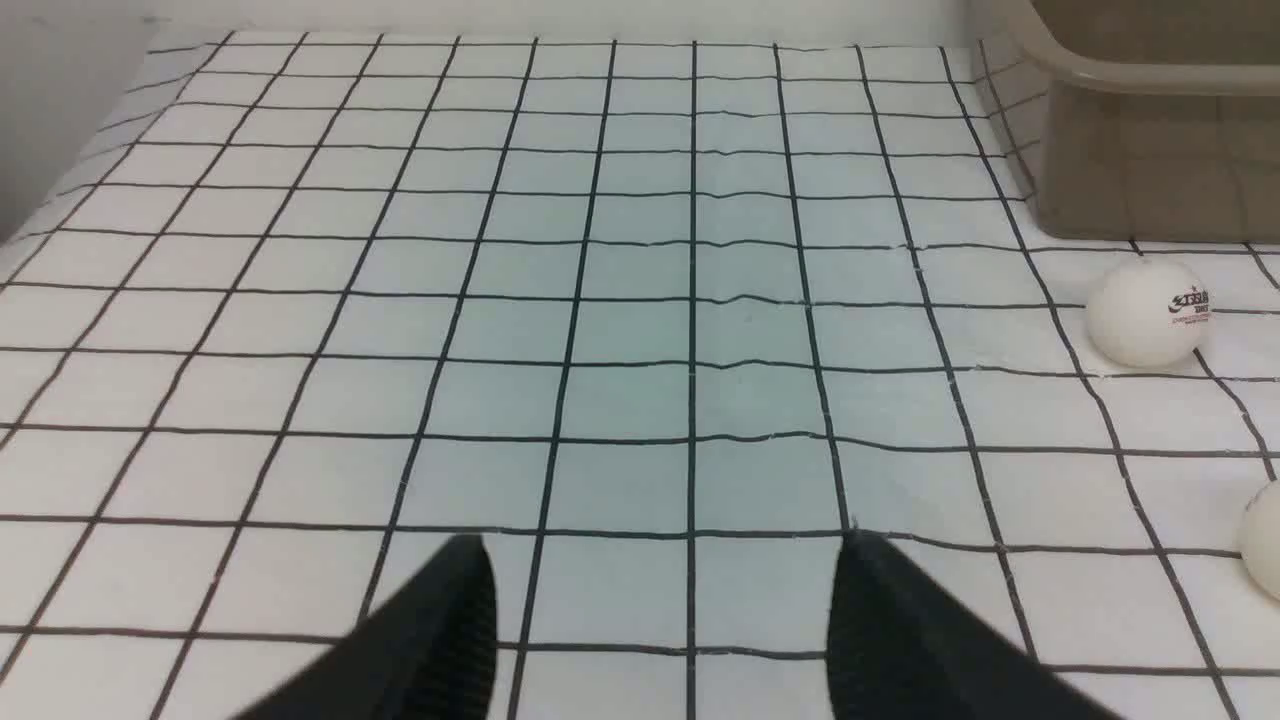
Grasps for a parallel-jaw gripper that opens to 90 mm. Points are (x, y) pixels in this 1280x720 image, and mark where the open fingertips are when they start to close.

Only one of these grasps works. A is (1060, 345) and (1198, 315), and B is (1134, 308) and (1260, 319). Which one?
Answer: A

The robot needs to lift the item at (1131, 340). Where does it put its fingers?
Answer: [[1071, 327], [1204, 344]]

